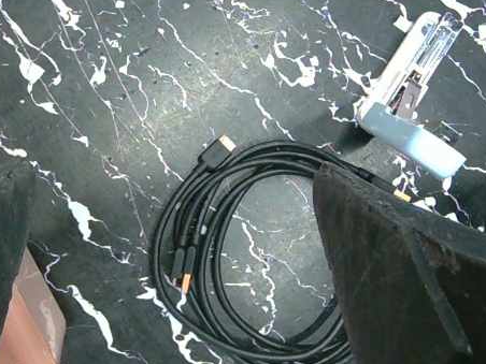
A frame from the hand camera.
- how far do the fingers have to go forward to get to the stapler at (x=405, y=67)
No need to be exact.
- roughly 16cm
- Is the gripper currently to the right of the stapler at (x=405, y=67), so that it must move left?
- no
